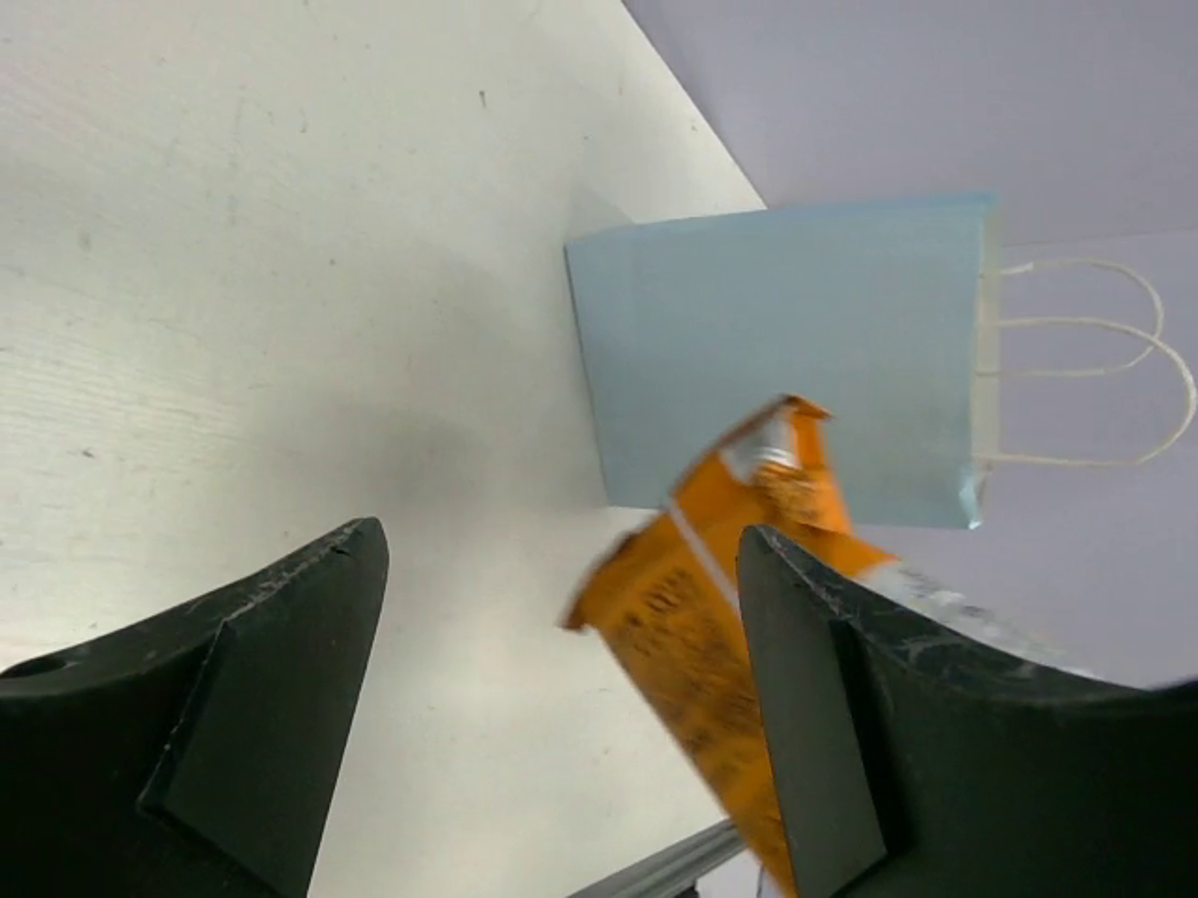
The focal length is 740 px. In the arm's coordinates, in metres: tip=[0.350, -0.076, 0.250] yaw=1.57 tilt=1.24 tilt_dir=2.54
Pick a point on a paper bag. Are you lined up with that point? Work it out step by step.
Paper bag: at (787, 356)
Where the gripper would land if it went straight down: (45, 505)
Offset right in the image ≈ 0.333 m
Offset up in the image ≈ 0.083 m
Image right, in the arm's axes = (cos(yaw), sin(yaw)) = (cos(1.57), sin(1.57)) = (0.001, 1.000)
Image up, in the arm's axes = (-sin(yaw), cos(yaw)) = (-1.000, 0.001)
Move = offset right × image right + offset up × image up = 0.333 × (0.001, 1.000) + 0.083 × (-1.000, 0.001) = (-0.083, 0.333) m
Target = tip + move = (0.350, -0.076) + (-0.083, 0.333) = (0.267, 0.257) m
Distance to move = √((-0.083)² + 0.333²) = 0.343 m
Lined up (within 0.02 m)? 0.343 ≥ 0.02, so no
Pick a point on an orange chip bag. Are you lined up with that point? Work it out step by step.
Orange chip bag: at (702, 627)
Where the gripper would land if it went straight down: (45, 505)
Offset right in the image ≈ 0.149 m
Offset up in the image ≈ -0.050 m
Image right, in the arm's axes = (cos(yaw), sin(yaw)) = (cos(1.57), sin(1.57)) = (0.001, 1.000)
Image up, in the arm's axes = (-sin(yaw), cos(yaw)) = (-1.000, 0.001)
Move = offset right × image right + offset up × image up = 0.149 × (0.001, 1.000) + (-0.050) × (-1.000, 0.001) = (0.050, 0.149) m
Target = tip + move = (0.350, -0.076) + (0.050, 0.149) = (0.400, 0.073) m
Distance to move = √(0.050² + 0.149²) = 0.157 m
Lined up (within 0.02 m)? 0.157 ≥ 0.02, so no
